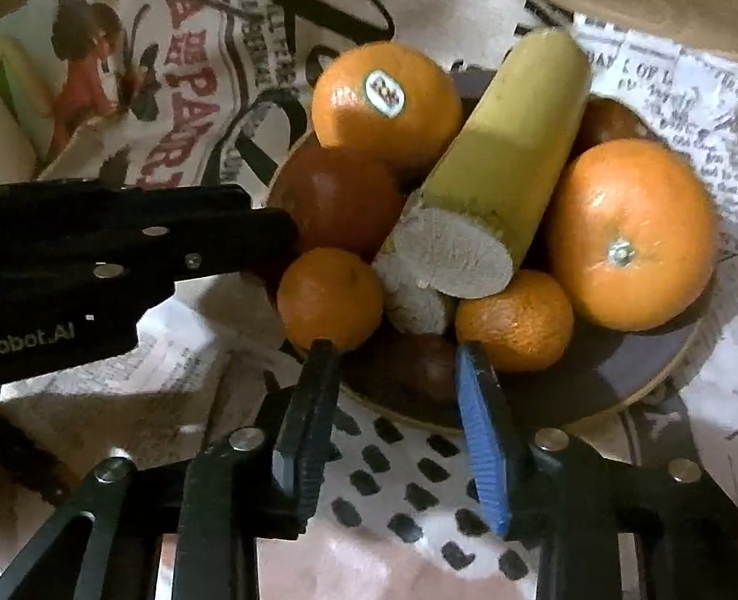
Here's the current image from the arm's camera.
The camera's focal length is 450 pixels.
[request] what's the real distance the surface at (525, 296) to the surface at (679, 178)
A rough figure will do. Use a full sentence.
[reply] The Euclidean distance from the surface at (525, 296) to the surface at (679, 178) measures 6 cm.
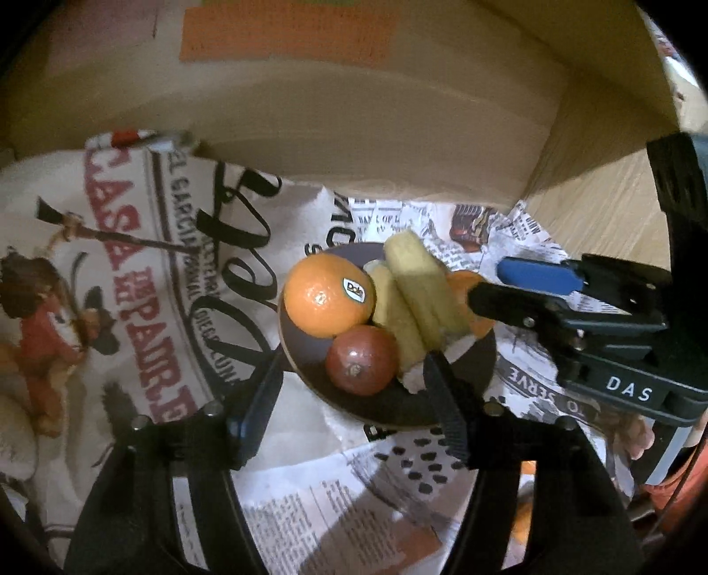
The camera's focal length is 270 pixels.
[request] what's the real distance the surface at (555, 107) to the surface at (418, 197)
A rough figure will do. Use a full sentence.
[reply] The Euclidean distance from the surface at (555, 107) to the surface at (418, 197) measures 30 cm.
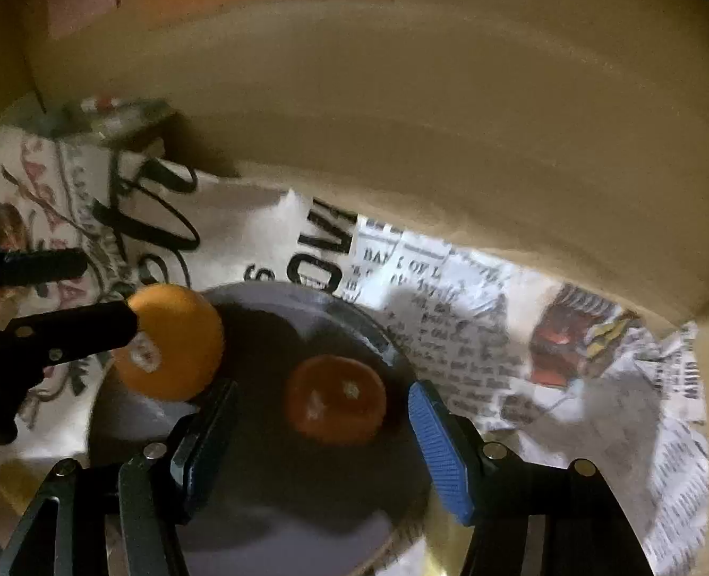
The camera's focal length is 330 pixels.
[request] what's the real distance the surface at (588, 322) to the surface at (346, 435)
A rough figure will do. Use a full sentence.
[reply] The Euclidean distance from the surface at (588, 322) to the surface at (346, 435) measures 22 cm.
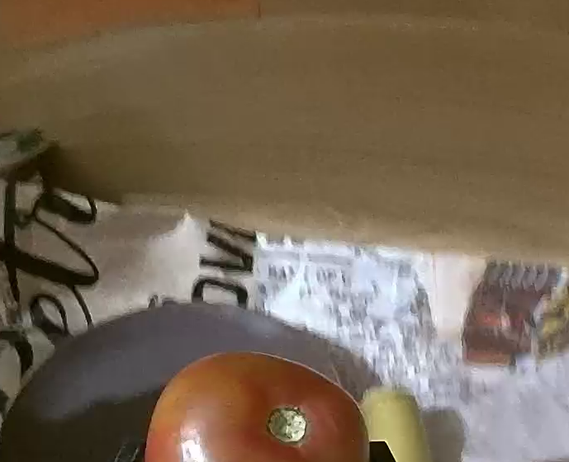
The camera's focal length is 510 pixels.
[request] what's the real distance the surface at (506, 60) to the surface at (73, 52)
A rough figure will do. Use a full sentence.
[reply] The Euclidean distance from the surface at (506, 60) to the surface at (73, 52) measures 30 cm.
